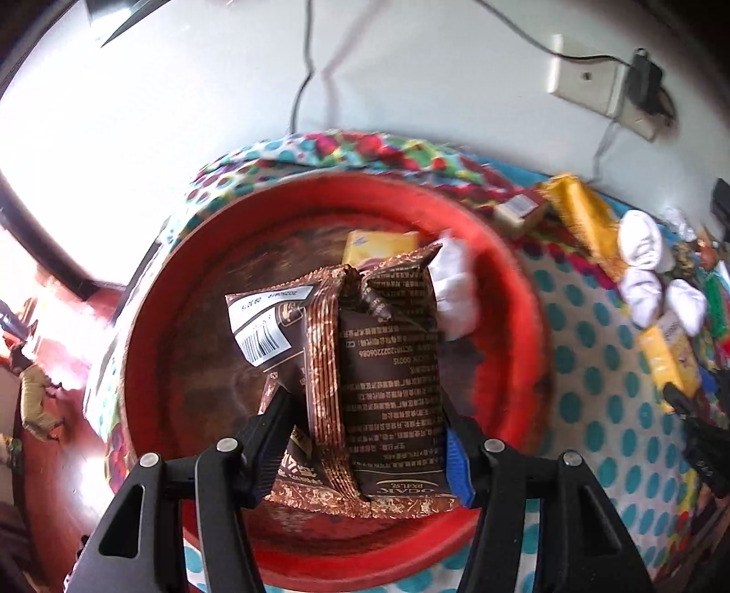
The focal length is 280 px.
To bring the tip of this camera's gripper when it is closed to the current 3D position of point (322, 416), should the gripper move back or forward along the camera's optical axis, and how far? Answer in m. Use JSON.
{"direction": "back", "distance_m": 0.039}

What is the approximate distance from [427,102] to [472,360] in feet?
0.966

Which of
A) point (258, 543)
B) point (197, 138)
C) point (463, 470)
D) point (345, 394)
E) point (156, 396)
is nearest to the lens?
point (463, 470)

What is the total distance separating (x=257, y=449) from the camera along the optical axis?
72 millimetres

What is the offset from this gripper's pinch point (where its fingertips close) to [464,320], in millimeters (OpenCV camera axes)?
(69, -31, 49)

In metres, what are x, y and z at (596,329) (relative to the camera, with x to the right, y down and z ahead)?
(0.204, 0.012, 0.180)

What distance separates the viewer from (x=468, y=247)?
195mm

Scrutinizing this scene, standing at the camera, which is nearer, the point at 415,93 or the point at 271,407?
the point at 271,407

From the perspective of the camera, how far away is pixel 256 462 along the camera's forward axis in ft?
0.221

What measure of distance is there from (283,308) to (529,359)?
0.486ft

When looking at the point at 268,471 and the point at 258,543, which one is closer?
the point at 268,471

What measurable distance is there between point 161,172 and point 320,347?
0.582 meters

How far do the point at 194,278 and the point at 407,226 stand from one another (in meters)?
0.215

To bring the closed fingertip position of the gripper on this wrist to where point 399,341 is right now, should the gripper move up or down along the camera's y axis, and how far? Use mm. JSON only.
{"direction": "up", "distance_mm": 26}

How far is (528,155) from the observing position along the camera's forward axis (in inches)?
10.84

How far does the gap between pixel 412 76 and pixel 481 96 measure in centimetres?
8.3

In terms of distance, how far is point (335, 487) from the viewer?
0.299ft

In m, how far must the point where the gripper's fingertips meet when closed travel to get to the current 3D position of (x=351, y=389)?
0.039

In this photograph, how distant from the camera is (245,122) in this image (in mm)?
313

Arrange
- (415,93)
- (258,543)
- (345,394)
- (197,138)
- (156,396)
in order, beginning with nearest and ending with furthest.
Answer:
(345,394) → (258,543) → (156,396) → (415,93) → (197,138)

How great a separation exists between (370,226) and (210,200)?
0.187 metres

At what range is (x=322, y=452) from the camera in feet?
0.294

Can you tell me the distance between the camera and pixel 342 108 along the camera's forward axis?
287mm

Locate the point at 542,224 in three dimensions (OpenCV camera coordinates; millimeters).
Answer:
(190, -95, 238)

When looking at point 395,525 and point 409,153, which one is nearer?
point 395,525

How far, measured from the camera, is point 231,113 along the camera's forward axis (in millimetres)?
299

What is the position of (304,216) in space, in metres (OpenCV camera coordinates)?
(-0.058, -0.101, 0.271)
